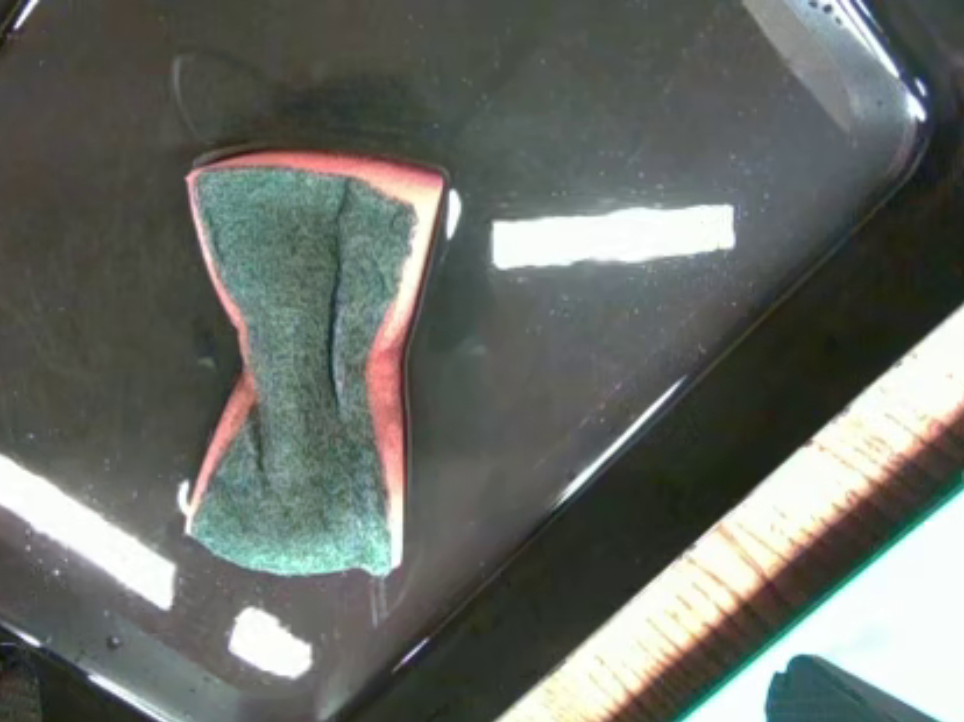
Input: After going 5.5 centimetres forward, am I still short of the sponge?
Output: Yep.
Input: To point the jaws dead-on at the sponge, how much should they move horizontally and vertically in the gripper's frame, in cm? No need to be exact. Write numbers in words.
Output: Left two centimetres, then up four centimetres.
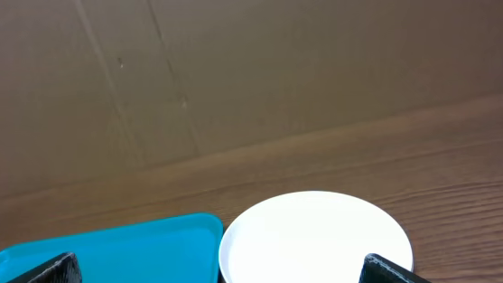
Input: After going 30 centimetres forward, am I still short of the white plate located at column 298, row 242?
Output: Nope.
